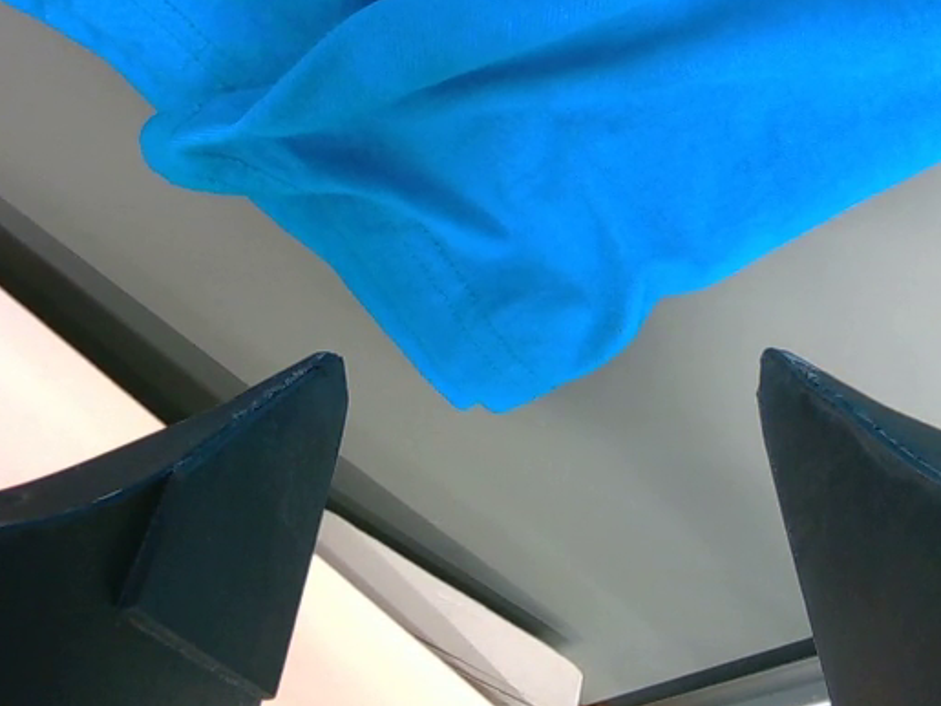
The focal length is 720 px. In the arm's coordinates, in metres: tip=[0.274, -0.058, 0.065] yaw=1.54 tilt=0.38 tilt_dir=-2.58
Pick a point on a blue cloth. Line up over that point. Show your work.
Blue cloth: at (541, 79)
Going straight down, the gripper lands at: (586, 268)
Gap right in the picture ≈ -0.010 m
Gap up in the picture ≈ 0.050 m
Picture right, in the arm's axes = (cos(yaw), sin(yaw)) = (cos(1.54), sin(1.54)) = (0.031, 1.000)
Picture up, in the arm's axes = (-sin(yaw), cos(yaw)) = (-1.000, 0.031)
Move = gap right × picture right + gap up × picture up = -0.010 × (0.031, 1.000) + 0.050 × (-1.000, 0.031) = (-0.050, -0.008) m
New position = tip + move = (0.274, -0.058) + (-0.050, -0.008) = (0.224, -0.066) m
Length of the move = √((-0.050)² + (-0.008)²) = 0.051 m
Lined up before the move (within 0.02 m)? 0.051 ≥ 0.02, so no
